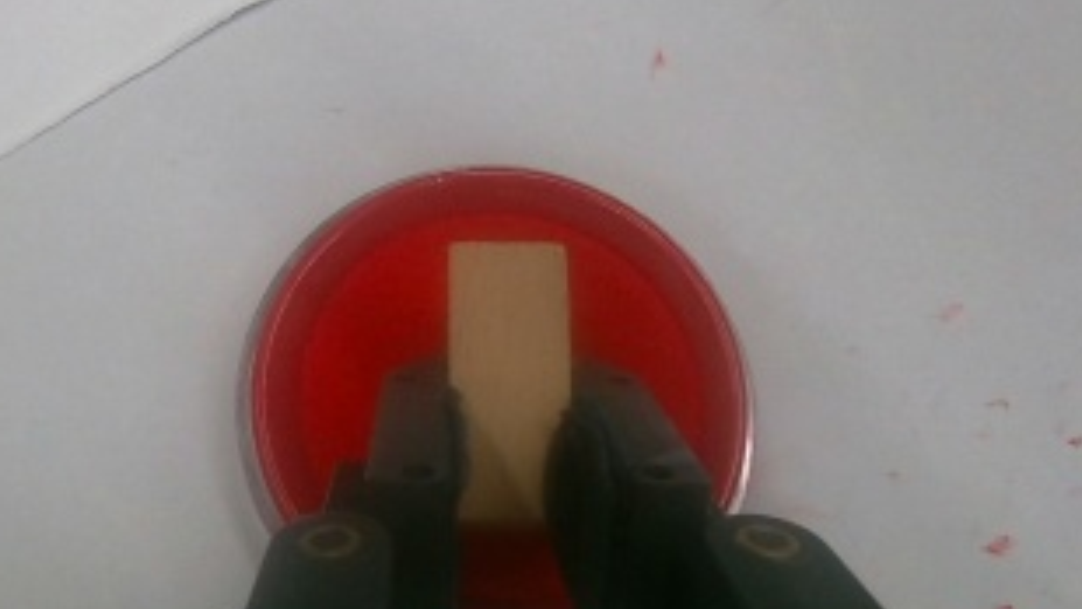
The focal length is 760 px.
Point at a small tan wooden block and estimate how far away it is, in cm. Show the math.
Position in the image: (509, 274)
Edge pixels: (509, 243), (509, 519)
Size in the image = 519 - 243 = 276 px
Real size ≈ 3.4 cm
Depth = focal length · real size / size in the image = 760 · 3.4 / 276 = 9.4 cm
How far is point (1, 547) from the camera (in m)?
0.119
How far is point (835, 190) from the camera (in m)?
0.146
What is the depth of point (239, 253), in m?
0.134
